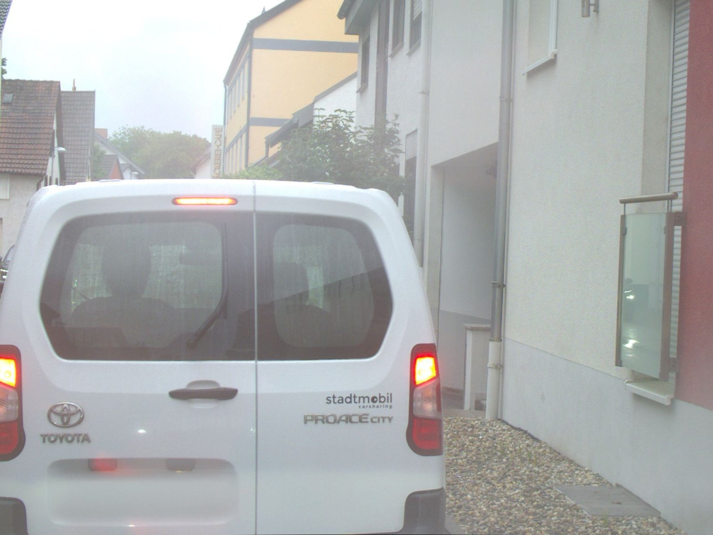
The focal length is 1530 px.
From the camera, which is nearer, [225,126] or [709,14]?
[709,14]

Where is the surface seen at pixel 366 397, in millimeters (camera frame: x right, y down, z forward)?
(35, 466, 5534)

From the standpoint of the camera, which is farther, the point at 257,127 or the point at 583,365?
the point at 257,127

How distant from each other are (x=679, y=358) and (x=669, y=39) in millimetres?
1948

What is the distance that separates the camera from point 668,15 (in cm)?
937

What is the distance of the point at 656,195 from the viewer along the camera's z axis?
939 centimetres

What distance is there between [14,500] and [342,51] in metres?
49.5

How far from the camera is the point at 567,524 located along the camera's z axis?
8.74 meters

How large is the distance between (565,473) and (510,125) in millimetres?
5013

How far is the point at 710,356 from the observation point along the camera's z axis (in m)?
8.16

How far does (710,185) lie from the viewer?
825cm

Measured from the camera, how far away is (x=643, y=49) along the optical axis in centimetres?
977

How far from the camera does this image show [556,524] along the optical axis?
867cm

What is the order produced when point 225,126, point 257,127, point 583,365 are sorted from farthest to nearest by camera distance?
point 225,126 → point 257,127 → point 583,365

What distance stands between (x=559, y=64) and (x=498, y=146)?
229 centimetres

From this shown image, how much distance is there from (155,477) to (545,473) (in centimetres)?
559

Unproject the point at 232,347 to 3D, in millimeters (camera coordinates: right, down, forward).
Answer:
(-443, 287, 5475)

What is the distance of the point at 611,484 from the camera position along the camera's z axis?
10.0 meters

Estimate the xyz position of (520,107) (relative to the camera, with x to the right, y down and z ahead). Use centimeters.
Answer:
(148, -143, 1380)

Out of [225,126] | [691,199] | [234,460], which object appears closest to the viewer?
[234,460]

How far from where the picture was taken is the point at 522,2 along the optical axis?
543 inches

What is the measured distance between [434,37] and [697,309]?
468 inches
